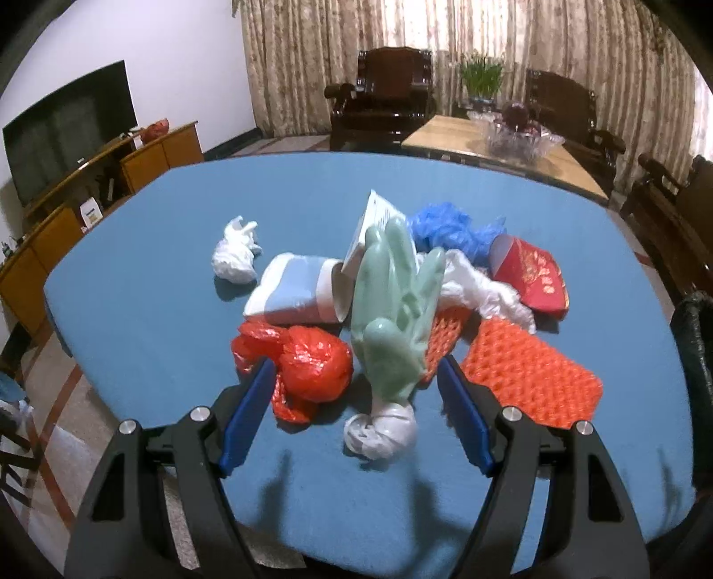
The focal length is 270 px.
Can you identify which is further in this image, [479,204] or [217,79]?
[217,79]

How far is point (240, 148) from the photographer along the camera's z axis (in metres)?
2.83

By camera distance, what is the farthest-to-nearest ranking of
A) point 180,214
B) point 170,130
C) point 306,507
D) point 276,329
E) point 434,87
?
1. point 434,87
2. point 170,130
3. point 180,214
4. point 276,329
5. point 306,507

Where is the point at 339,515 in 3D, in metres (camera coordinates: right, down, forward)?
(-0.012, 0.136, 0.125)

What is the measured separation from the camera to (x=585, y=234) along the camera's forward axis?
0.32m

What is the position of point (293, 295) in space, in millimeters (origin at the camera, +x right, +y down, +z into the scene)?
(-50, 3, 209)

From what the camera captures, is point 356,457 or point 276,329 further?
point 276,329

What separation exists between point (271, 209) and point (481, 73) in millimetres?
2145

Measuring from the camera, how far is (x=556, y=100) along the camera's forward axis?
4.951 ft

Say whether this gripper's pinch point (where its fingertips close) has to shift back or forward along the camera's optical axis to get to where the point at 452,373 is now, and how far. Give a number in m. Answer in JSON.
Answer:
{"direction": "back", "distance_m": 0.034}

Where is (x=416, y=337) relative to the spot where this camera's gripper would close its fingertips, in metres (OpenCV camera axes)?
(0.035, -0.007, 0.029)

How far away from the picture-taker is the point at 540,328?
0.21 m

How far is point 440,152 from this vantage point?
59.9 centimetres

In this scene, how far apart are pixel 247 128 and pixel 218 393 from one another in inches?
146.24

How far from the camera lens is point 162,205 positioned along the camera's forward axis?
1.585 ft

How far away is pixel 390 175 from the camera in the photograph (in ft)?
1.48

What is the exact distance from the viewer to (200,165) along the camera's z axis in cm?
66.1

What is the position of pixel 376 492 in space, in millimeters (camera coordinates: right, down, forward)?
(11, 124, 135)

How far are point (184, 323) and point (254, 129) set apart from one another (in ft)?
12.00

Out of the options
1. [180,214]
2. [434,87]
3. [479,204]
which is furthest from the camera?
[434,87]

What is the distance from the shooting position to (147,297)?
0.893ft

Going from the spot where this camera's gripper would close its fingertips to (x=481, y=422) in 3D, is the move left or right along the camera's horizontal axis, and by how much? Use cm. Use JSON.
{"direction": "right", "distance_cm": 3.7}

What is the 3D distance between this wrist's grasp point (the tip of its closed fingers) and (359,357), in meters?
0.01

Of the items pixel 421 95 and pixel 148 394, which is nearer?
pixel 148 394

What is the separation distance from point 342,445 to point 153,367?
19.5cm

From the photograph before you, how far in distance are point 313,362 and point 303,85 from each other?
11.031 ft

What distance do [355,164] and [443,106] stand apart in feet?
8.10
